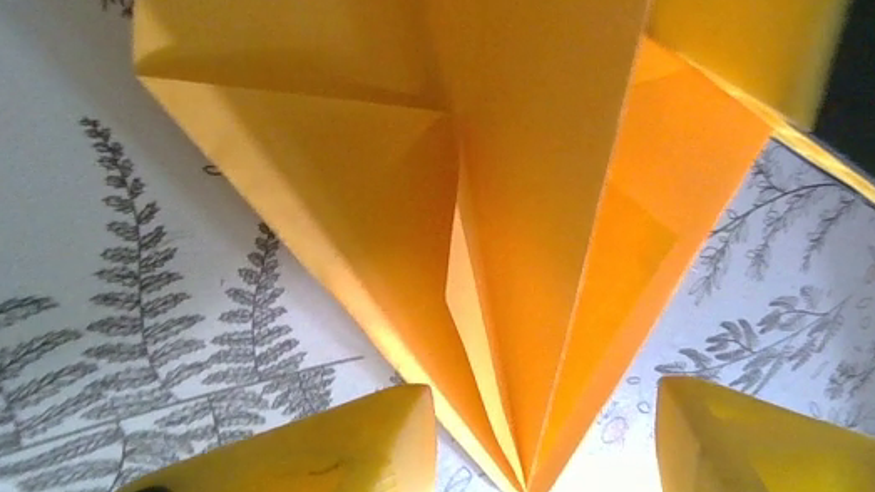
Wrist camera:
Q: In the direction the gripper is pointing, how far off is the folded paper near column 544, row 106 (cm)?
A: Something like 1.8 cm.
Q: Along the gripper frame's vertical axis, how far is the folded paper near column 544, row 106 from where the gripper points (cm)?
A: Go 4.0 cm up.
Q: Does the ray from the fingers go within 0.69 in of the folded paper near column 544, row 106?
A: Nope.
